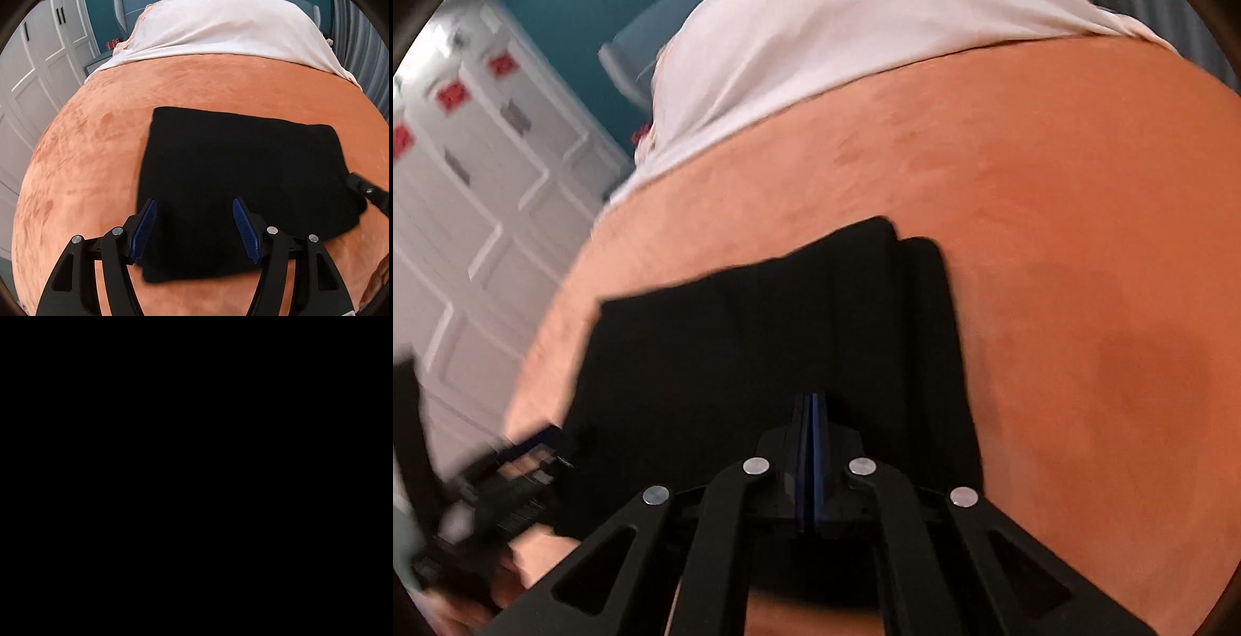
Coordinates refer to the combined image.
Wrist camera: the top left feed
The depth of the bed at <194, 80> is 35.3 centimeters.
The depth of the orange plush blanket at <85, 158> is 23.6 centimeters.
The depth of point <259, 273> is 12.5 centimeters.
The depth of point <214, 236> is 14.6 centimeters.
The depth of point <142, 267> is 13.6 centimeters.
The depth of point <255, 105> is 27.8 centimeters.
